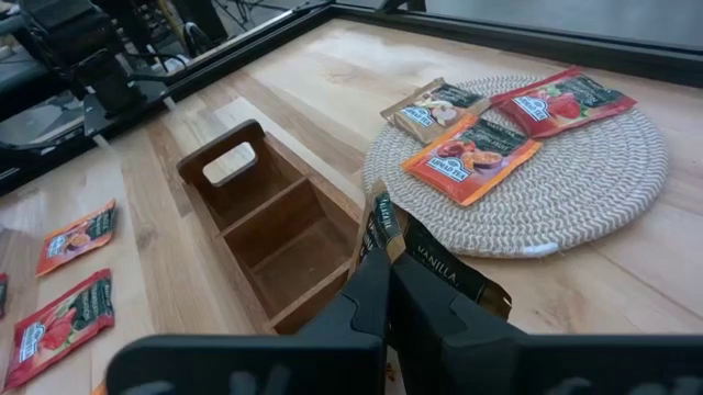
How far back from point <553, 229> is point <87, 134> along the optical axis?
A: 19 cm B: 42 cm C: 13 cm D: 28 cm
D: 28 cm
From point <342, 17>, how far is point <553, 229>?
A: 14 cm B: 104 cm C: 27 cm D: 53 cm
D: 53 cm
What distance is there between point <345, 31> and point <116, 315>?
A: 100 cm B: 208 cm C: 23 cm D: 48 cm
D: 48 cm
